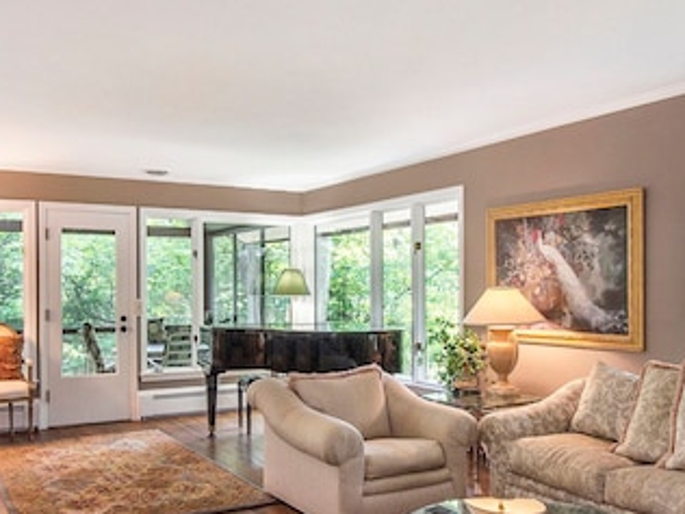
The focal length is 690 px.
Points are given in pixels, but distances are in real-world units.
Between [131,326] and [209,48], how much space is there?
4.07 meters

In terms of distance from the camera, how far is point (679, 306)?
14.5 feet

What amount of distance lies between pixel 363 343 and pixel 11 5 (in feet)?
11.2

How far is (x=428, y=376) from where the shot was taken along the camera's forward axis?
244 inches

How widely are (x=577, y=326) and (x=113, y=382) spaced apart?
4390mm

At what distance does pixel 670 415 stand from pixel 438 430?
1.17m

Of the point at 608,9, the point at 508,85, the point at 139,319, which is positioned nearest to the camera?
the point at 608,9

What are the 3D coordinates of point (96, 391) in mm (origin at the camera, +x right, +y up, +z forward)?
(-2481, -1349, 6641)

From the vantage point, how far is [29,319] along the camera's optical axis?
6330mm

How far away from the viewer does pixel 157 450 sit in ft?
17.8

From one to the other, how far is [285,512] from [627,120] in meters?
3.26

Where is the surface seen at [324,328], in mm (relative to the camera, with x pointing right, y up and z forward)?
(-178, -635, 6076)

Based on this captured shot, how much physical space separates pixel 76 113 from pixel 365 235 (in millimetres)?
3328

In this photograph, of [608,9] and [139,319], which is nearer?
[608,9]

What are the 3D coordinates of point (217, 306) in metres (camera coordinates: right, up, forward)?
(-1.40, -0.56, 7.60)

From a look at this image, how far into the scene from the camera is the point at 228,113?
4761 millimetres

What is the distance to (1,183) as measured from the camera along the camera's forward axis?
6.29 m

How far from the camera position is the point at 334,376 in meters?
4.32

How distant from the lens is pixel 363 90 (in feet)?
14.3

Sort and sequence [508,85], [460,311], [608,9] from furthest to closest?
[460,311]
[508,85]
[608,9]

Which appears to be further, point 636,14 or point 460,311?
point 460,311

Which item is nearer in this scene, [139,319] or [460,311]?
[460,311]

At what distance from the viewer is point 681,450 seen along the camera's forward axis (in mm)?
3418
